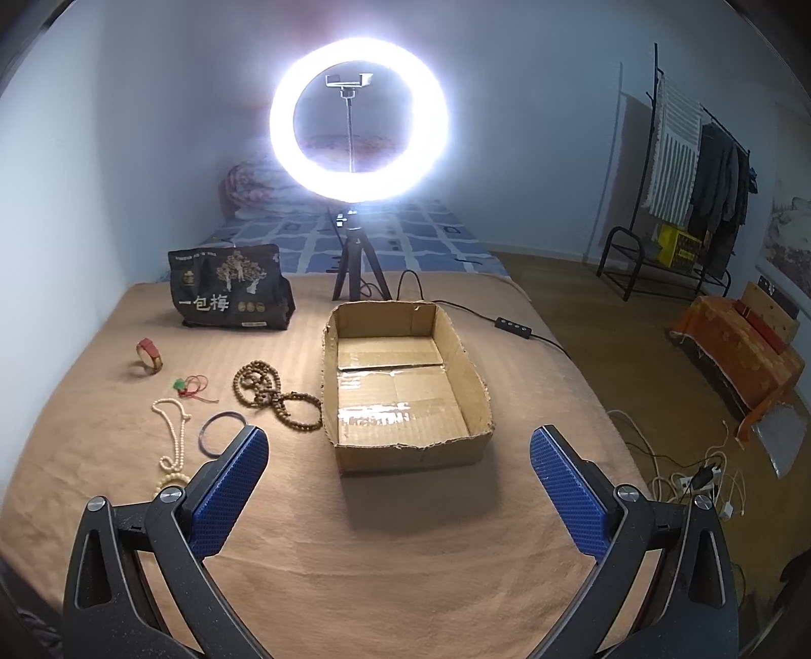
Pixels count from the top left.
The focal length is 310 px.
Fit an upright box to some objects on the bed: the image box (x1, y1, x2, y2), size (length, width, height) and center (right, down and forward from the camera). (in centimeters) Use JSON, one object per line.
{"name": "cardboard box", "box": [323, 301, 494, 473], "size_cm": [26.6, 18.5, 6.6], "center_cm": [-1.0, 5.8, 39.5]}

